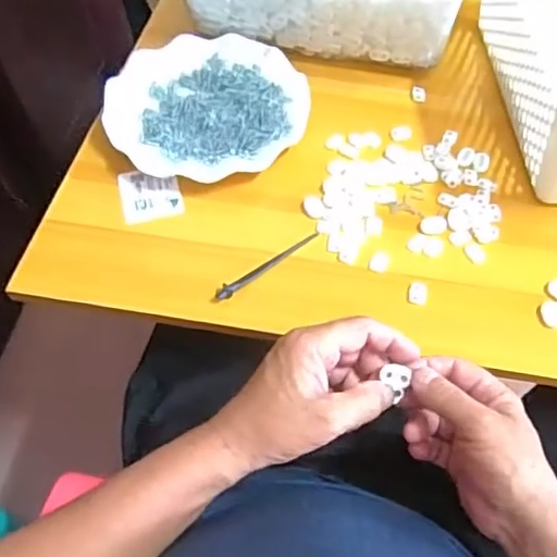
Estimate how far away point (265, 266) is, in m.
0.511
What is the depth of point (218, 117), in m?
0.572
